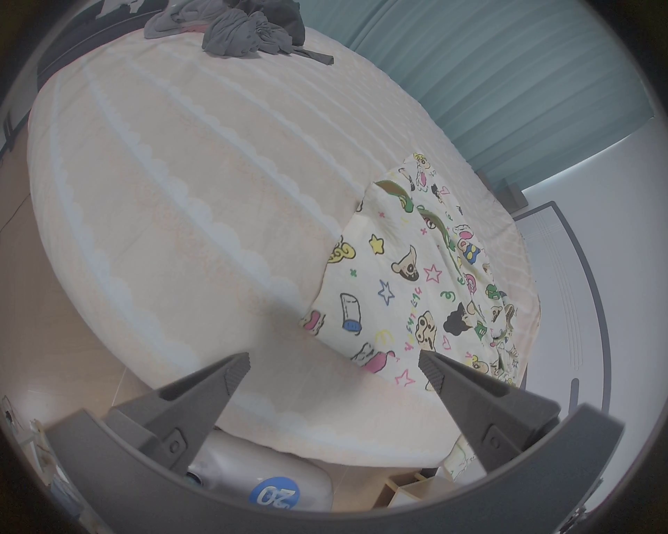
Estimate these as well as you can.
In terms of distance from the camera, does the spot at (253, 287) exceed the spot at (416, 192)? (Y/N)
Answer:
N
How far away from the viewer does the spot at (387, 185) sit in inches?
Answer:
8 in
Next: depth of the spot at (341, 260) minus depth of the spot at (220, 320). [inches]
Answer:
2 in
Estimate the real-world distance between the spot at (416, 192) and the spot at (253, 287). [inches]
Answer:
11 in
